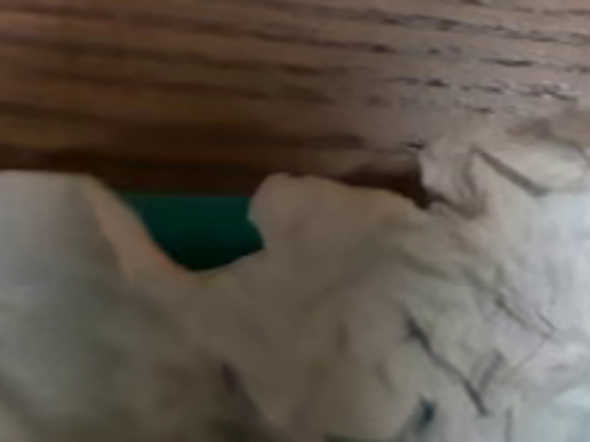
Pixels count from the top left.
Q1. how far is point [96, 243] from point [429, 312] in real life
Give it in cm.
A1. 3.3

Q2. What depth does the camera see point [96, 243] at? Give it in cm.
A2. 9.0

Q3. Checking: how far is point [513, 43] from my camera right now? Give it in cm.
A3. 10.4

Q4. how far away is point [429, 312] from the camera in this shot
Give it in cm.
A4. 8.7

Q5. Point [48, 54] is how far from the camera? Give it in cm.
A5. 10.5

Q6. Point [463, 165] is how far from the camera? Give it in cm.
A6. 9.5

